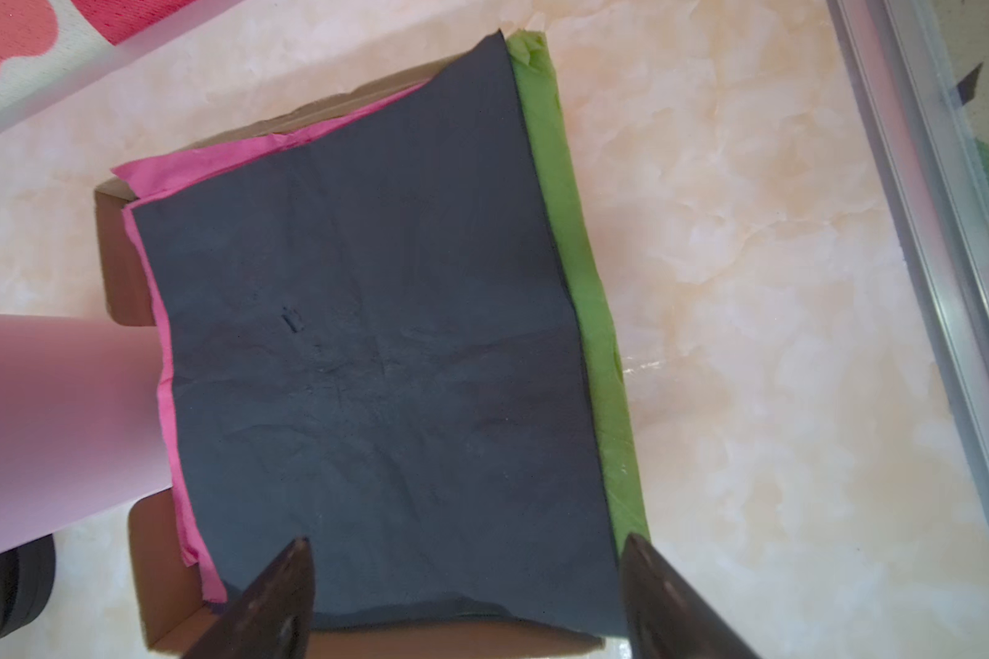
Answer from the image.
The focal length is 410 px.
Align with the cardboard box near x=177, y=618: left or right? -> Left, that's it.
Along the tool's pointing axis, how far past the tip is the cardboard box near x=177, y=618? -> 0.058 m from the fingertips.
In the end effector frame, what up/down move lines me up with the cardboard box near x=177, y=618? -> Shift 0.123 m down to line up.
